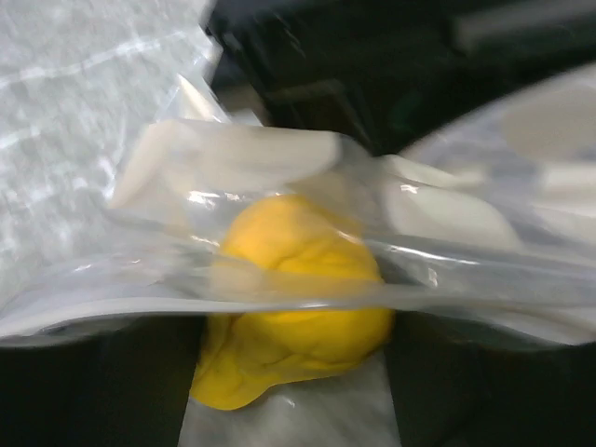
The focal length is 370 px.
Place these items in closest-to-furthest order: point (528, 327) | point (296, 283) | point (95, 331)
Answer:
1. point (95, 331)
2. point (296, 283)
3. point (528, 327)

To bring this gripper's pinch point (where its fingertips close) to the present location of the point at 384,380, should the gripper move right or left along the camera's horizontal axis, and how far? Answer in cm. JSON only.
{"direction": "right", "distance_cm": 3.6}

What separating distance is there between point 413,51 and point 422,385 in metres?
0.072

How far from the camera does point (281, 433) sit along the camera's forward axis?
0.459 feet

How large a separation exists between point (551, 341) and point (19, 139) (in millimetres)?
278

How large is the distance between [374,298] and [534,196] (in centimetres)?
9.2

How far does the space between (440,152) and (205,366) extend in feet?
0.417

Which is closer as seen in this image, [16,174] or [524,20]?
[524,20]

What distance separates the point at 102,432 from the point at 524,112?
190 mm

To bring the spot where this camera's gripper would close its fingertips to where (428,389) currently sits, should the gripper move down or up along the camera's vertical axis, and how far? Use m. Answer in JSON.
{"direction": "down", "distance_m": 0.018}

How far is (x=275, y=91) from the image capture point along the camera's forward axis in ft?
0.248

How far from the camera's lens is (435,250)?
0.474 ft

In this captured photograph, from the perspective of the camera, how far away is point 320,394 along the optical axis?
14.2 centimetres

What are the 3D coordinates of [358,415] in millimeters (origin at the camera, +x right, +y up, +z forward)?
(20, -74, 138)

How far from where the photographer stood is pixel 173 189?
16.4 centimetres

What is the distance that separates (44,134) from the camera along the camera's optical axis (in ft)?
0.666

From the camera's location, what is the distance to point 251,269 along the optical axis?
0.109m

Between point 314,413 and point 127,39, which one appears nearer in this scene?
point 314,413

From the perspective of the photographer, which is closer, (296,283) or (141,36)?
(296,283)

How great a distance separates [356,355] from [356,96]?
0.072m

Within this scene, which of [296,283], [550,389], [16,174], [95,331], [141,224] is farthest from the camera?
[16,174]

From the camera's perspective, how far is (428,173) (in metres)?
0.154

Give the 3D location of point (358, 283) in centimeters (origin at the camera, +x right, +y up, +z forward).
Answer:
(1.5, -1.8, 10.6)

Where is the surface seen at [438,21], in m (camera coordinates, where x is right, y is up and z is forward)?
(0.023, 0.035, 0.064)

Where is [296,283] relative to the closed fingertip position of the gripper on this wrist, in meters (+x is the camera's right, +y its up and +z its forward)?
(0.003, 0.001, -0.045)

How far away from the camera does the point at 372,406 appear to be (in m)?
0.139

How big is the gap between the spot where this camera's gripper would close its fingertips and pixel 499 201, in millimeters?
89
